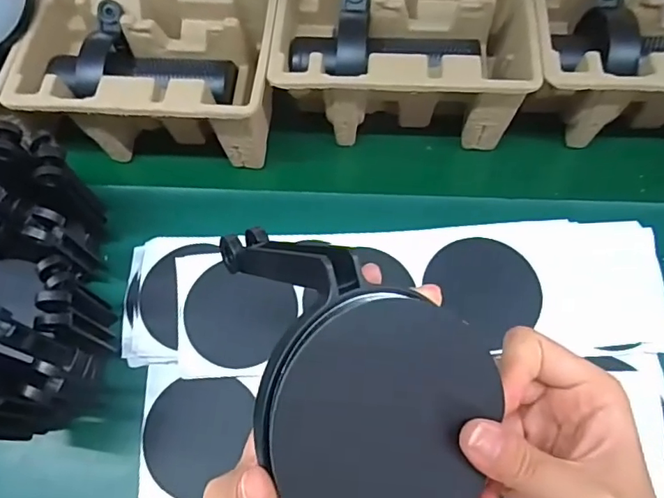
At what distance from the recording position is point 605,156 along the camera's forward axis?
528 millimetres

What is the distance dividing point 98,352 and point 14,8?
32.6 cm

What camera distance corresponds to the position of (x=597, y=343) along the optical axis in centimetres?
43.0

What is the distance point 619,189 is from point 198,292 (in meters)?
0.406

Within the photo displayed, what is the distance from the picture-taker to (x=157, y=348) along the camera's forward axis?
0.437 meters

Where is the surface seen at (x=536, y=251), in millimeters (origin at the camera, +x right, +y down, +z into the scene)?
(181, 2, 475)

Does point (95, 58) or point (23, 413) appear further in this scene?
point (95, 58)

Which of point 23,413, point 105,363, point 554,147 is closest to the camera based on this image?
point 23,413

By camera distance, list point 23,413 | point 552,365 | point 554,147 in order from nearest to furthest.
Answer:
point 552,365 → point 23,413 → point 554,147

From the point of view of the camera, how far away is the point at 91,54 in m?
0.457

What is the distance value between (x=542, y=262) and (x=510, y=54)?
198mm

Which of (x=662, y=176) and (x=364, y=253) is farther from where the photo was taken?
(x=662, y=176)

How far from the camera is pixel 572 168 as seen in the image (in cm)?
53.4

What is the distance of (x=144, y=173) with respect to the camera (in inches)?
21.54

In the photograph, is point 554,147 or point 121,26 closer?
point 121,26

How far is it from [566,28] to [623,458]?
1.428 ft

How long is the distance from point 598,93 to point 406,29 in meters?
0.178

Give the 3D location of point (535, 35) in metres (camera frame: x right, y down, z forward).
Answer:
(0.172, -0.181, 0.449)

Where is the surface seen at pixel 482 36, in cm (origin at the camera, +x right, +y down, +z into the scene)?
(13.9, -19.7, 48.9)

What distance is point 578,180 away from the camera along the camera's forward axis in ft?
1.740

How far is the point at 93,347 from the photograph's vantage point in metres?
0.419

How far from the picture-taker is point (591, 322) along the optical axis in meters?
0.443
